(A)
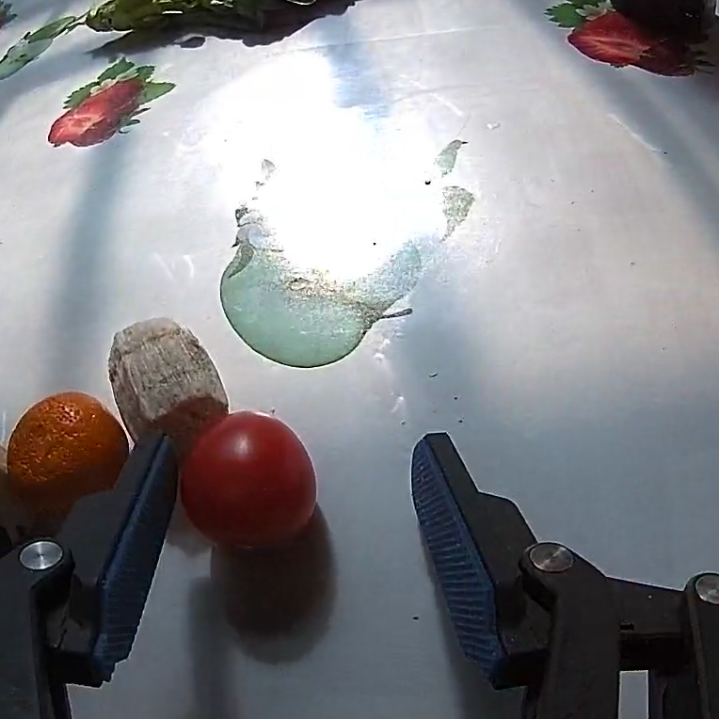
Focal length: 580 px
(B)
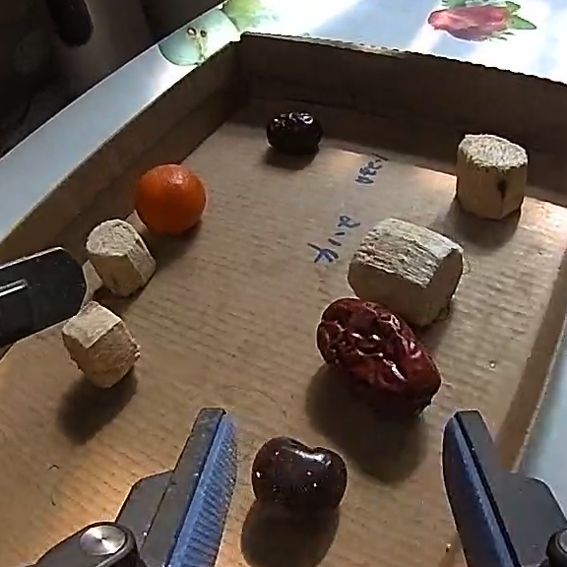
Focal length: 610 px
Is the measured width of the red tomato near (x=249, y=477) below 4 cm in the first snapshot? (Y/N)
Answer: Y
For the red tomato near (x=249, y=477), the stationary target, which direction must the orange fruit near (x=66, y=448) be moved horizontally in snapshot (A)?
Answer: right
